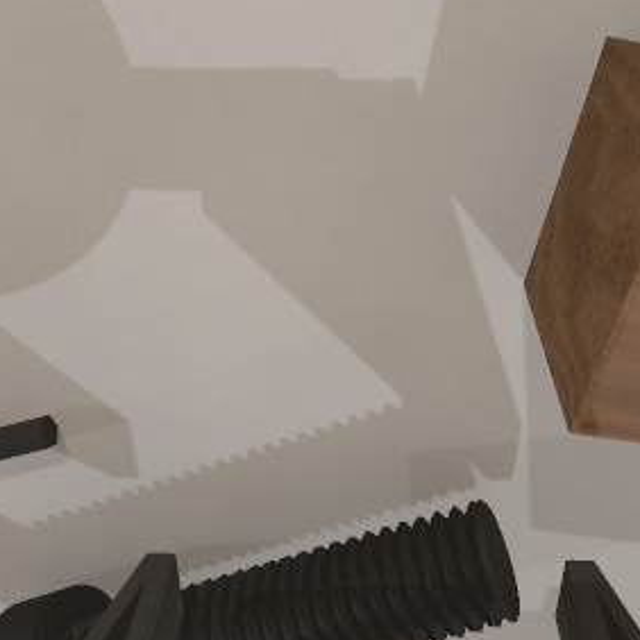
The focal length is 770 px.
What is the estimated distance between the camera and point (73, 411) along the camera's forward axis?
13.6cm

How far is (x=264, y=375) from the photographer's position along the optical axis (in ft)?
0.423

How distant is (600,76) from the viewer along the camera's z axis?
0.093 metres

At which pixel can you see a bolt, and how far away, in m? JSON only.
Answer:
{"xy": [266, 618], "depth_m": 0.133}

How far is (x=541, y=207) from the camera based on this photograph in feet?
0.354

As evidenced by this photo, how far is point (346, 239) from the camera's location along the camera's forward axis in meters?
0.113

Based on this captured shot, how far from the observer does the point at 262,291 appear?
11.9cm

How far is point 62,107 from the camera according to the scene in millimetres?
104

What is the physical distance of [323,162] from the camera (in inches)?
4.17
